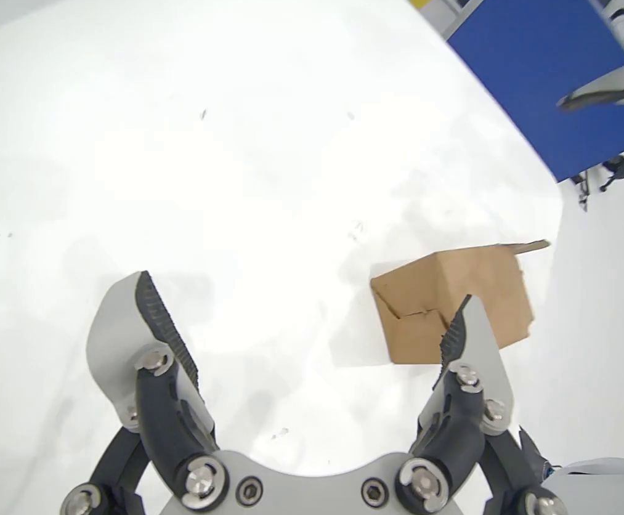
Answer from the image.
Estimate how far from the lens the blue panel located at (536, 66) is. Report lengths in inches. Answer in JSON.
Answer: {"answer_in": 32.7}
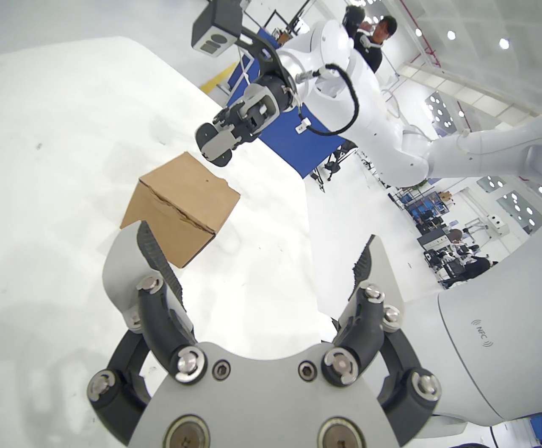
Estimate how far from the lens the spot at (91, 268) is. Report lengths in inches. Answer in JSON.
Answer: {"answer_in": 7.1}
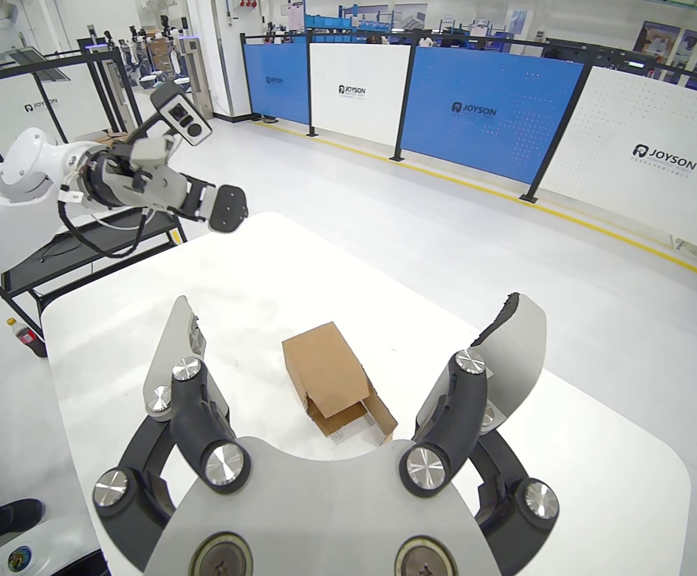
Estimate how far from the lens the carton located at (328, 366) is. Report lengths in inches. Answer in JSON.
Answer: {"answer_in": 14.0}
